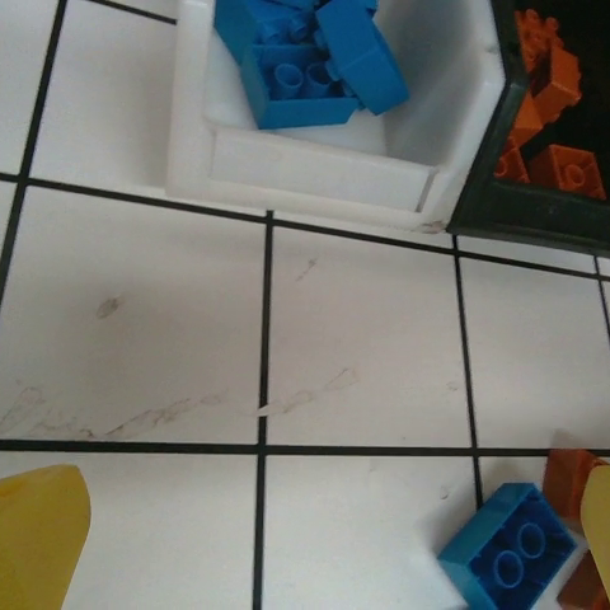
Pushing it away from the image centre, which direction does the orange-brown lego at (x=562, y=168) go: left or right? right
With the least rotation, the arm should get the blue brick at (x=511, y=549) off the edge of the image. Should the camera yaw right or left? left
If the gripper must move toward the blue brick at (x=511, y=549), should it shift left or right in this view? right
